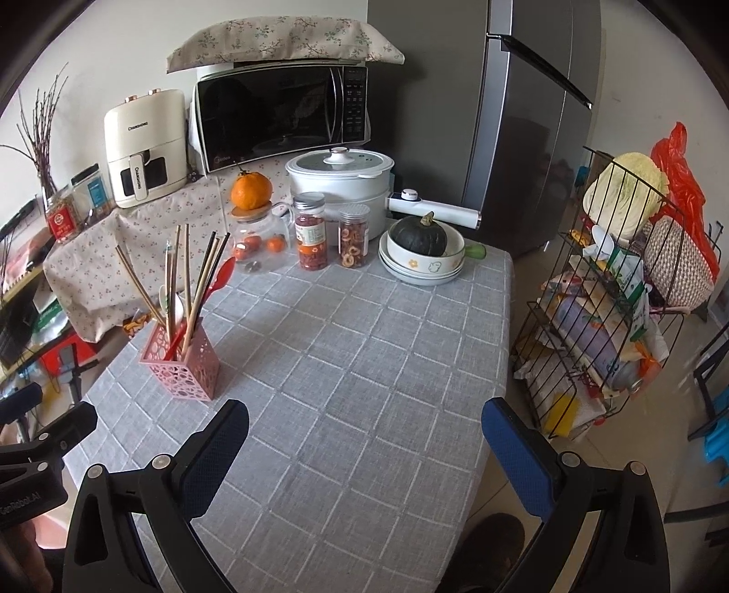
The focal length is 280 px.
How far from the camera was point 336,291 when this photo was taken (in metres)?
0.51

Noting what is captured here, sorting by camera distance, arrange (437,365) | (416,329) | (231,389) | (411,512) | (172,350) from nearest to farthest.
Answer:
(411,512) < (172,350) < (231,389) < (437,365) < (416,329)

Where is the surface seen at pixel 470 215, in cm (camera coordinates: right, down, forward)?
(21.9, -22.3, 53.4)

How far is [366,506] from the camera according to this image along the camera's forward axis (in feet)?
0.87

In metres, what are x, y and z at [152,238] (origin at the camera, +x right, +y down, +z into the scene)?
(-0.567, -0.220, 0.564)

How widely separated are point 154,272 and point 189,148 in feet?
1.15

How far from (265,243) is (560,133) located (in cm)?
105.8

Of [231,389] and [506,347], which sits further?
[506,347]

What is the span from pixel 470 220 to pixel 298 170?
1.204 feet

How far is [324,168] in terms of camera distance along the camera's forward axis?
0.50m

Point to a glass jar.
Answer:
[260,237]

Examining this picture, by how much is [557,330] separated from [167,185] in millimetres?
974

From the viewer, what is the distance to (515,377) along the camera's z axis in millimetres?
630

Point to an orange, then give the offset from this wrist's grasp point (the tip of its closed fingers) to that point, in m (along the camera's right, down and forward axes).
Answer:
(252, 189), offset (-0.206, -0.272, 0.308)

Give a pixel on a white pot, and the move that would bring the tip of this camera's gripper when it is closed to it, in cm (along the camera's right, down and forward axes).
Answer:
[342, 180], offset (-4.6, -29.8, 34.9)

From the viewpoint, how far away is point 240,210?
474 mm

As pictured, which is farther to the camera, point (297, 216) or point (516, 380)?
point (516, 380)

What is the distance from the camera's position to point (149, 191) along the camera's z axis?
487 millimetres

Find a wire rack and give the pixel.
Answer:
(615,310)

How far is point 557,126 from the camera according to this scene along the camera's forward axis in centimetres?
62.6

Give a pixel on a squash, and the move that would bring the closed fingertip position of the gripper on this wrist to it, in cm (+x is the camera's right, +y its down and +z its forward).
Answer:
(420, 235), offset (9.3, -18.5, 33.7)

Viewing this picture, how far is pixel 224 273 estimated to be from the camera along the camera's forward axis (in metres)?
0.30

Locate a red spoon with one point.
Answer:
[222, 278]
